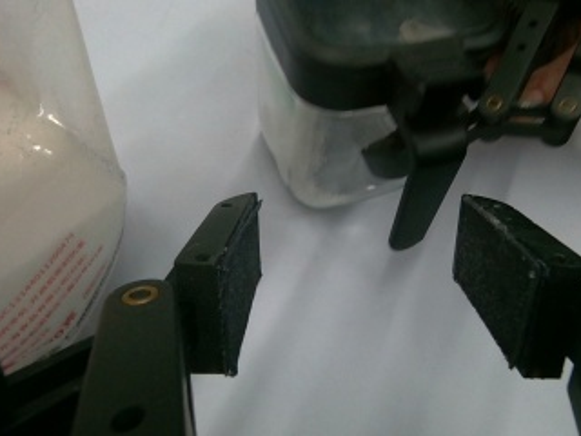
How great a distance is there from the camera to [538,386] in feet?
0.606

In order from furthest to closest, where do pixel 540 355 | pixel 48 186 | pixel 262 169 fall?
pixel 262 169 > pixel 48 186 > pixel 540 355

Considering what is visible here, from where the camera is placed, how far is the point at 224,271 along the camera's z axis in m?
0.076

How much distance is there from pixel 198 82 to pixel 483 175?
0.581 ft

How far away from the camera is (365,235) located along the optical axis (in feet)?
0.664

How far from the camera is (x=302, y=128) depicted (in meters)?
0.156

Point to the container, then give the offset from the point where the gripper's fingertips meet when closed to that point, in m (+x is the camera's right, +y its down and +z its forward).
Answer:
(325, 153), offset (-0.003, -0.029, 0.056)

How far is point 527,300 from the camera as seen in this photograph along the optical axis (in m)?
0.072

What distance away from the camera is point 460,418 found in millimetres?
172

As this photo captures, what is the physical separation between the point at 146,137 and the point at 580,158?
0.275 m

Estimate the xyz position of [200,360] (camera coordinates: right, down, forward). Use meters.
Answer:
(-0.017, 0.028, 0.078)

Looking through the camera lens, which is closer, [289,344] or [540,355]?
[540,355]

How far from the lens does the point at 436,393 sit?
0.175 meters

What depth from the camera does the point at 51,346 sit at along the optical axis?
13.1 centimetres

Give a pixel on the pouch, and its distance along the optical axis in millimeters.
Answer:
[15,208], 90 millimeters

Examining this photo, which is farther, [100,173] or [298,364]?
[298,364]

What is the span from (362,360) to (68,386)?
134mm

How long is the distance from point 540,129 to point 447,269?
9.0cm

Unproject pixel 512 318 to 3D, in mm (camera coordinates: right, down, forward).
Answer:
(46, 21, 77)
